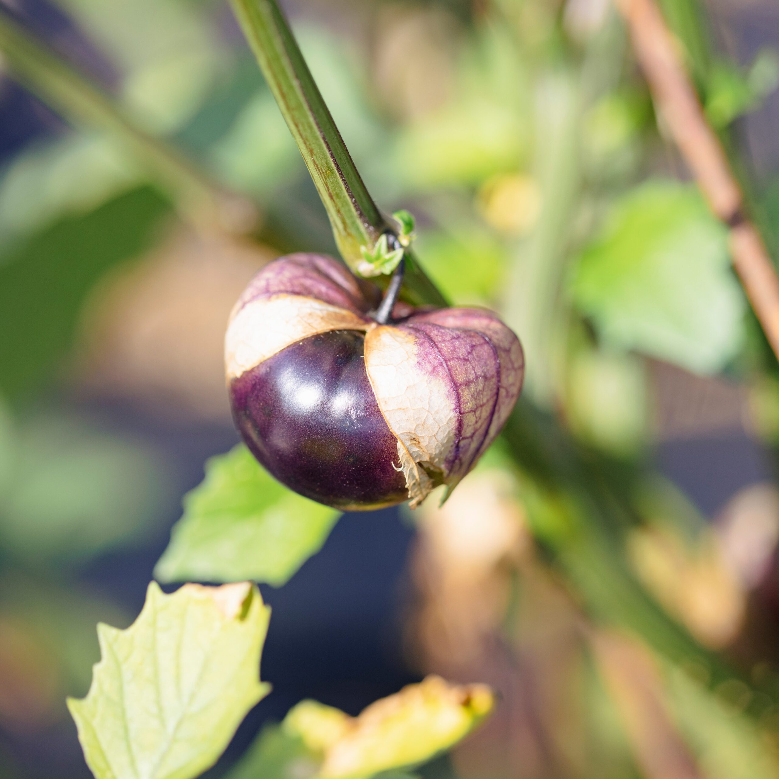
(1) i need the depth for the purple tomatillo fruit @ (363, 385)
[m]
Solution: 0.16 m.
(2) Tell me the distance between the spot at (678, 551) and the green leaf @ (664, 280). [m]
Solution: 0.10 m.
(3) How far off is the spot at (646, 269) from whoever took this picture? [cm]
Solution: 25 cm.
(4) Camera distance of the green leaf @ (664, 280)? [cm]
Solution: 24 cm.
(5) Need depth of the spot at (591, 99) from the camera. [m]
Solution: 0.27 m.
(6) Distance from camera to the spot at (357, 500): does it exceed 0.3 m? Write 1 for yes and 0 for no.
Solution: 0
